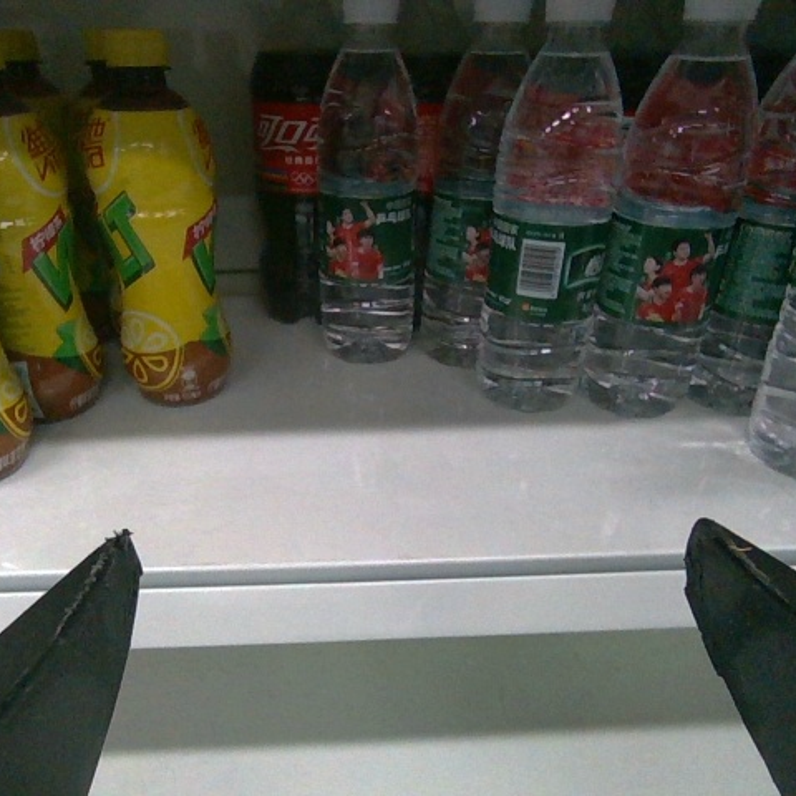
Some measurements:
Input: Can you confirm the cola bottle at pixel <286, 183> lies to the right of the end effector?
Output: no
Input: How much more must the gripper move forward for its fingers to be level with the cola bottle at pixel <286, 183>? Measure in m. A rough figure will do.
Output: 0.40
